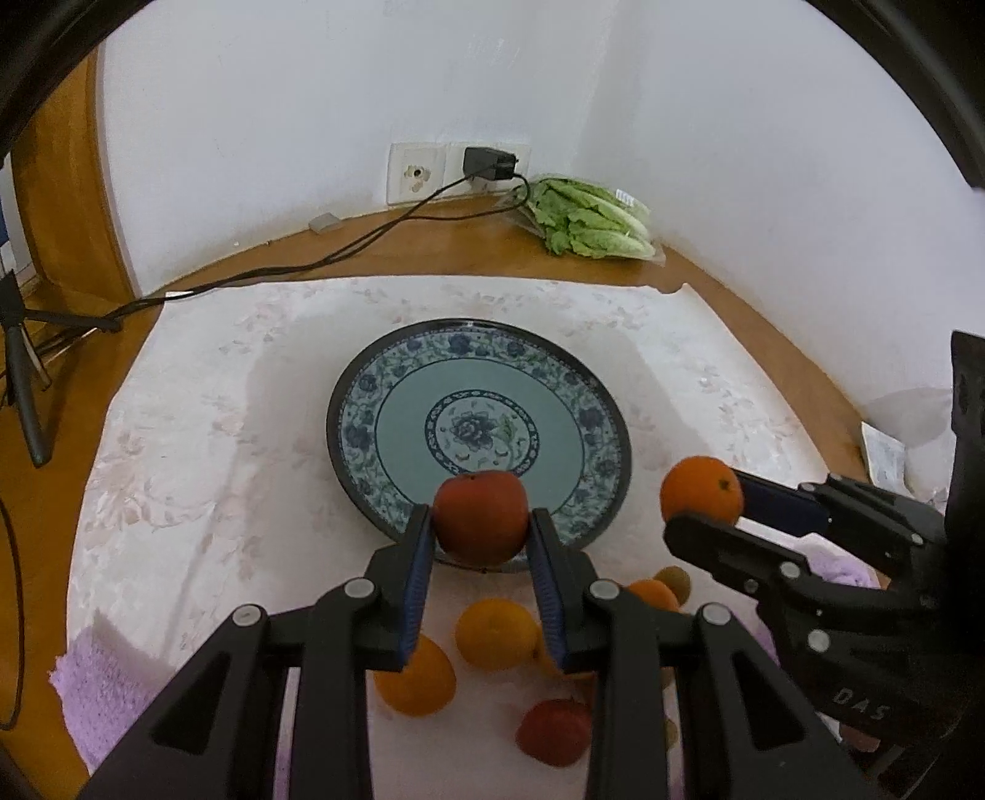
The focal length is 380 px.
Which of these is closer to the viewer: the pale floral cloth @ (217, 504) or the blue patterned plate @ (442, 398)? pale floral cloth
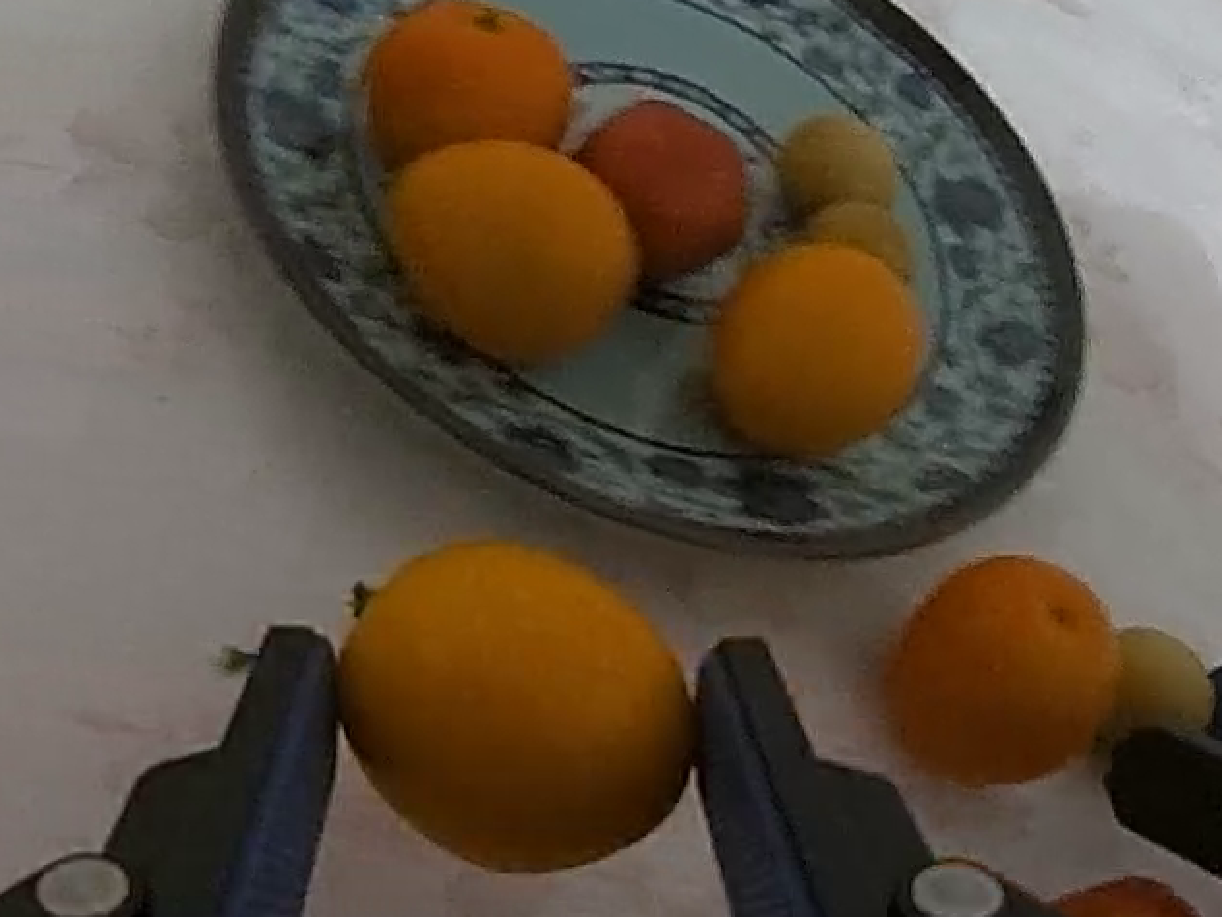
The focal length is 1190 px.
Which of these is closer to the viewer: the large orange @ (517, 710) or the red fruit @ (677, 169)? large orange
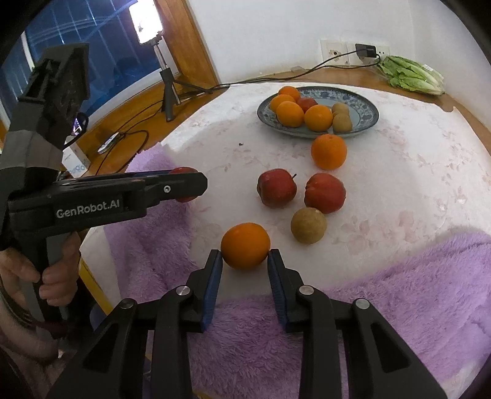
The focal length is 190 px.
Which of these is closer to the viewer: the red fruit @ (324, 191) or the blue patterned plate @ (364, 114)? red fruit
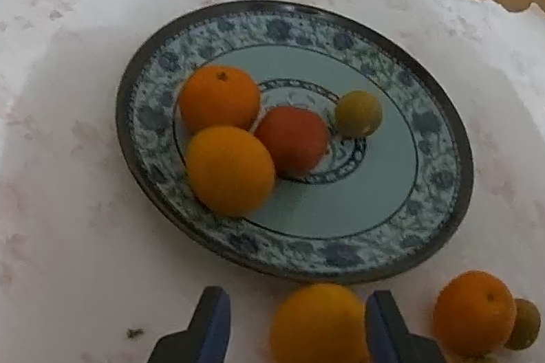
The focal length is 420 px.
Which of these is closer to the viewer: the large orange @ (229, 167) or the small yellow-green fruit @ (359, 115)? large orange
